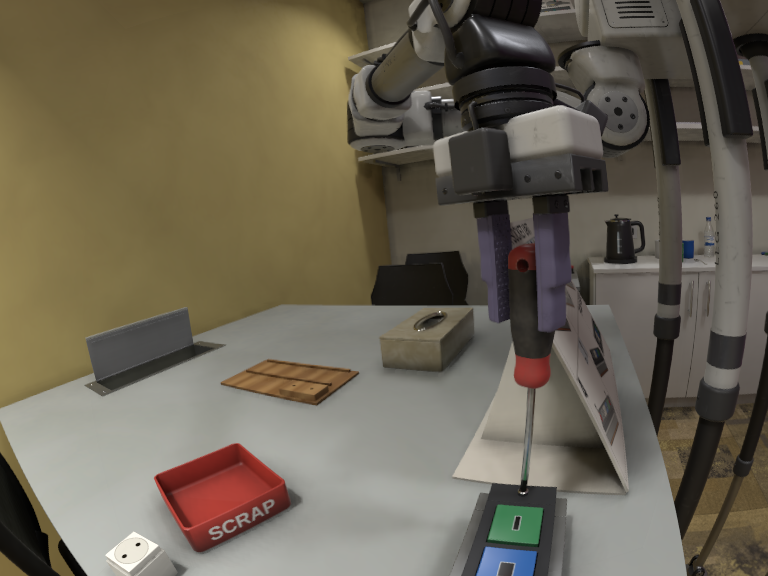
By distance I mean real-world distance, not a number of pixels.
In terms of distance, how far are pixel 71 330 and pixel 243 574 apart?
2.976 ft

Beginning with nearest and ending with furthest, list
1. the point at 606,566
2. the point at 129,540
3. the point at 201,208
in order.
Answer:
the point at 606,566 < the point at 129,540 < the point at 201,208

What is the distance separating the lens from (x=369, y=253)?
89.71 inches

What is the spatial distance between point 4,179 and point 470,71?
3.561 ft

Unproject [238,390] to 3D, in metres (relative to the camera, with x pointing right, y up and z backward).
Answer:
(-0.279, -0.197, -0.681)

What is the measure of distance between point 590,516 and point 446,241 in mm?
2133

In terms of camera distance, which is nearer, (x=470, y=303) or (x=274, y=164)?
(x=274, y=164)

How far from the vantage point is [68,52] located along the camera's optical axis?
688 mm

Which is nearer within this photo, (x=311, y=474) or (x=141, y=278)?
(x=311, y=474)

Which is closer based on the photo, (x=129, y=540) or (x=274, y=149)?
(x=129, y=540)

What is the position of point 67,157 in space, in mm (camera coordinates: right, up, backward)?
(-870, 359, -757)

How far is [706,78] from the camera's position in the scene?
0.894 ft

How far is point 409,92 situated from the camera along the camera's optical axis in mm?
372

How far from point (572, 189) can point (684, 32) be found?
15.66 inches

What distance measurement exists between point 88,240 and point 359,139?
847 mm

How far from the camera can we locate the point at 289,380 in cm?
70.2

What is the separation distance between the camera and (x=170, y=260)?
1.10 m

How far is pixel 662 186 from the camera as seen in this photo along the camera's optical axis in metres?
0.55

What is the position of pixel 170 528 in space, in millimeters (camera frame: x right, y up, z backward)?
(-226, -255, -306)

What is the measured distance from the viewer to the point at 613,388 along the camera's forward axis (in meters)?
0.47

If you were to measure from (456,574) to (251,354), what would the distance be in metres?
0.78

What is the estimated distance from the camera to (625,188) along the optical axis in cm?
179.6

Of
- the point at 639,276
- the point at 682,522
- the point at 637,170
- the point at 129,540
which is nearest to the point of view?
the point at 129,540
